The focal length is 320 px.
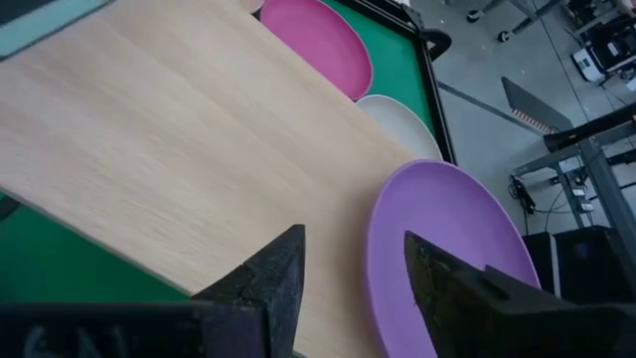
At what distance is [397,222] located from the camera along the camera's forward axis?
0.816 ft

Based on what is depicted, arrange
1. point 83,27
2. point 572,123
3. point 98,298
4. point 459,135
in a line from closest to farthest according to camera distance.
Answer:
point 83,27, point 98,298, point 459,135, point 572,123

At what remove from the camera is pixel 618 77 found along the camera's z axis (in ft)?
13.264

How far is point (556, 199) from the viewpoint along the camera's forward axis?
2.657 metres

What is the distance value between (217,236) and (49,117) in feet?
0.323

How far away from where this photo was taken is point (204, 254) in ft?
0.555

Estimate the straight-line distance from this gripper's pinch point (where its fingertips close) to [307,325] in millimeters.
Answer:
101

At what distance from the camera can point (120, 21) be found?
0.192m

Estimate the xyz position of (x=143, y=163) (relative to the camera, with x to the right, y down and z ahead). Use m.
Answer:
(-0.092, -0.009, 0.169)

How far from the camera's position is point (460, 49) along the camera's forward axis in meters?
2.819

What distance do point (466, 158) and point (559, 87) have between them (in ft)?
9.102

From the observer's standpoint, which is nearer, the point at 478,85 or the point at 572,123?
the point at 478,85

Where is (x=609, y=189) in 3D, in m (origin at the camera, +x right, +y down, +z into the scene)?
(1.954, 0.054, 2.141)

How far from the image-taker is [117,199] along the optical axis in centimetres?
15.7

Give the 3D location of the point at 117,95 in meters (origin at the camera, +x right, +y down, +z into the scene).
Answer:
(-0.110, -0.047, 0.175)

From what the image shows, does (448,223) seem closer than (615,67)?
Yes

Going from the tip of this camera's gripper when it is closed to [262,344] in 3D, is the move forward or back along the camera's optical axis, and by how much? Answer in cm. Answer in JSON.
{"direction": "back", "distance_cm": 4.9}

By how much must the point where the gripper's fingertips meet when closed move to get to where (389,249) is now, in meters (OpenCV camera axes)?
(0.040, 0.030, 0.124)

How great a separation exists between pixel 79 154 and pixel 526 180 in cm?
297.4

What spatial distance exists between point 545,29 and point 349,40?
524.6cm

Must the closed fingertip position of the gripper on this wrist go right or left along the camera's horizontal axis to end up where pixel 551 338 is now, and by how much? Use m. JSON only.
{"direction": "right", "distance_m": 0.023}

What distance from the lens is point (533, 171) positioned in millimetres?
2613

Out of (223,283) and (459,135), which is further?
(459,135)

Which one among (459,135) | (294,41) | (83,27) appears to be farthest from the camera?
(459,135)

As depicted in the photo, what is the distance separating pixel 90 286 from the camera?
0.250 m

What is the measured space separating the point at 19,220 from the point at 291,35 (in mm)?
381

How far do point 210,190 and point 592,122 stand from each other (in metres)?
3.899
